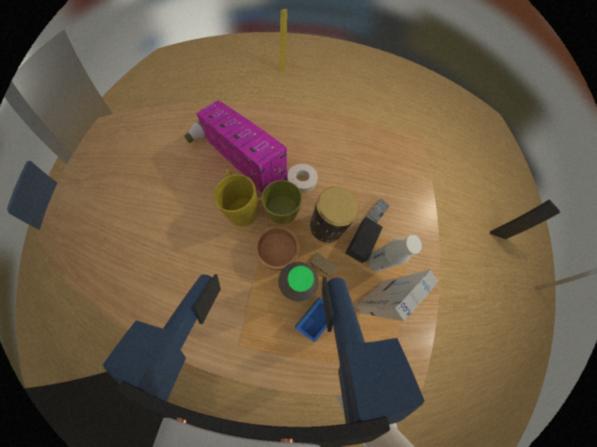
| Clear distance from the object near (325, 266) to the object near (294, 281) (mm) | 25 mm |
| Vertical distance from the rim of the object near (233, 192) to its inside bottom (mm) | 85 mm |
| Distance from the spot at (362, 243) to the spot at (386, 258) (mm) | 70 mm |
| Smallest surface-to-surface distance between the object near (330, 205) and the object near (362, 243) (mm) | 25 mm |
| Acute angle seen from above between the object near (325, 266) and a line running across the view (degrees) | 35° |
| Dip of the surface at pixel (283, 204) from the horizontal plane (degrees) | 0° |
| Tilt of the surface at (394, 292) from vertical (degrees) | 0° |
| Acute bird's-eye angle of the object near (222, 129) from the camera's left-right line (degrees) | 44° |
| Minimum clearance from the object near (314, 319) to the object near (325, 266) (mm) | 48 mm |
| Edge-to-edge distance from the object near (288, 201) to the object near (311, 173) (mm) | 19 mm |
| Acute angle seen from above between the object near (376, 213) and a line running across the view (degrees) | 47° |
